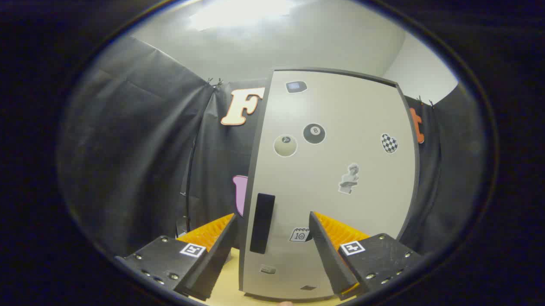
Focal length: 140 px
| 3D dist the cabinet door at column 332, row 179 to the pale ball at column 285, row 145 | 109 millimetres |
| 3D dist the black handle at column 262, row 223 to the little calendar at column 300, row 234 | 73 millimetres |
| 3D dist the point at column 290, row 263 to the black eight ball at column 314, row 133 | 295 millimetres |
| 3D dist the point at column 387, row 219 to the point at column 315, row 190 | 169 millimetres |
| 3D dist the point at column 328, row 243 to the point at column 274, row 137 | 219 millimetres |
